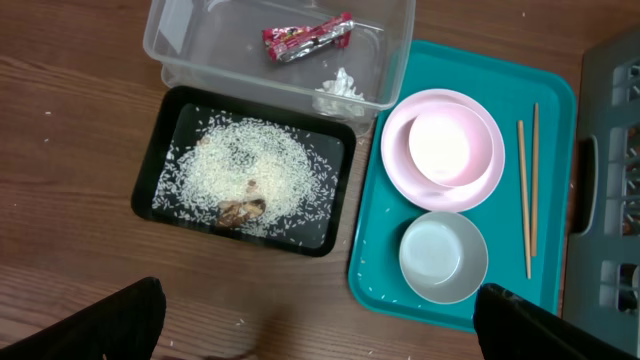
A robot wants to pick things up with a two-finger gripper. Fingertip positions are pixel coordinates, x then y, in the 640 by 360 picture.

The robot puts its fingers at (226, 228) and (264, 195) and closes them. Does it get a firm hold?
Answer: No

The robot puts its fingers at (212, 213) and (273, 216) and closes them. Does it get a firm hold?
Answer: Yes

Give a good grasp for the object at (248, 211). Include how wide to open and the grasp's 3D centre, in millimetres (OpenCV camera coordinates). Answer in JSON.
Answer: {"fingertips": [[224, 202], [239, 233]], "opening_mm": 49, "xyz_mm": [-123, 52, 450]}

